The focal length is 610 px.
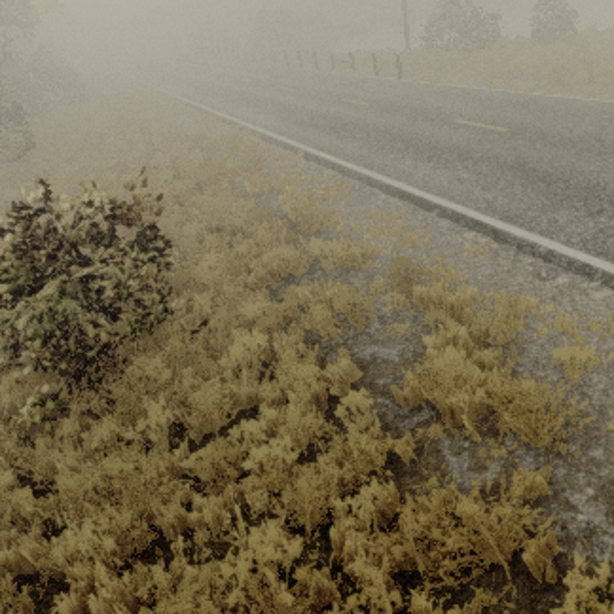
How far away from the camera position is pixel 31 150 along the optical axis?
76.8ft

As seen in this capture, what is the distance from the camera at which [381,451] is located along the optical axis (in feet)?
19.0

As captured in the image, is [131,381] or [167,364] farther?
[167,364]

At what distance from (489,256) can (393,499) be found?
15.5 ft

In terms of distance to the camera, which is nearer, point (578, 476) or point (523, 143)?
point (578, 476)

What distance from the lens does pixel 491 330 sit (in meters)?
6.52

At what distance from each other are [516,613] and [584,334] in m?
3.46

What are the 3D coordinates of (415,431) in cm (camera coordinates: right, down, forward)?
(110, 122, 600)

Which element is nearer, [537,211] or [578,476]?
[578,476]

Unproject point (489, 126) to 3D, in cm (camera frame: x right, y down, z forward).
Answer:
(463, -458, 1460)

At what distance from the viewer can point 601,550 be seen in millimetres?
4342

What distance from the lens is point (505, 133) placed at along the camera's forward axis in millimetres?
13719

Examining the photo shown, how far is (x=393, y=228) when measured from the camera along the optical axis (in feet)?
33.9

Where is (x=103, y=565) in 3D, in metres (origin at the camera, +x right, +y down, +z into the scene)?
(-1.59, 2.05, 5.20)

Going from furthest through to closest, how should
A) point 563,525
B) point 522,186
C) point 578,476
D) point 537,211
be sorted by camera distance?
point 522,186
point 537,211
point 578,476
point 563,525

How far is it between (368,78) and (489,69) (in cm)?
580

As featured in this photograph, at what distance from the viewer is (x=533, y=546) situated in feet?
14.0

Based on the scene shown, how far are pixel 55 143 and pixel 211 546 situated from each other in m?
23.1

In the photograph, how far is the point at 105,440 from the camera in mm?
6567

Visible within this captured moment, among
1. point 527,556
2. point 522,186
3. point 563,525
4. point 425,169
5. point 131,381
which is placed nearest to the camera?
point 527,556

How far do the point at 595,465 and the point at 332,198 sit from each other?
8813 millimetres
